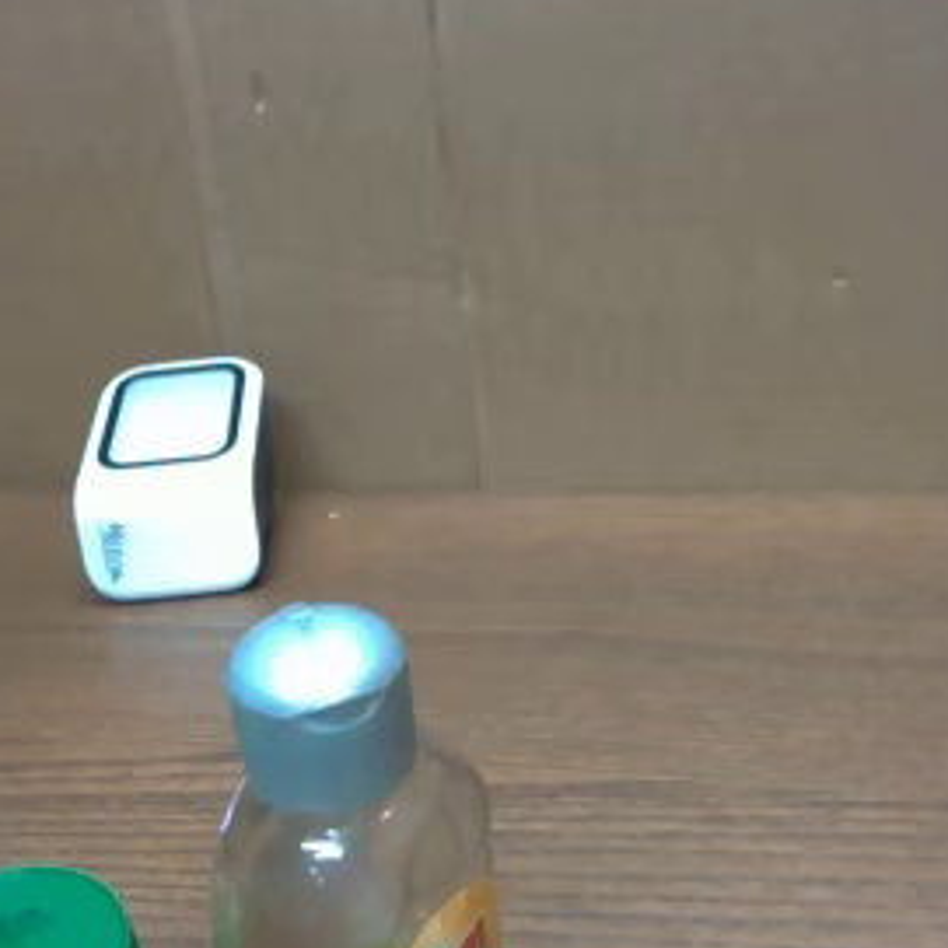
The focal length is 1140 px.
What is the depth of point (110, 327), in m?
0.679
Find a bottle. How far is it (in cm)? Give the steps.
Pixel: (355, 900)
Edges: (215, 903), (490, 874)
Size in the image = sqrt((490 - 215)^2 + (903 - 874)^2) = 277 px
Actual size ≈ 4.9 cm
Distance = focal length * actual size / size in the image = 1140 * 4.9 / 277 = 20.2 cm
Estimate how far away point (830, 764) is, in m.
0.403
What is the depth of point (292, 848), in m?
0.192
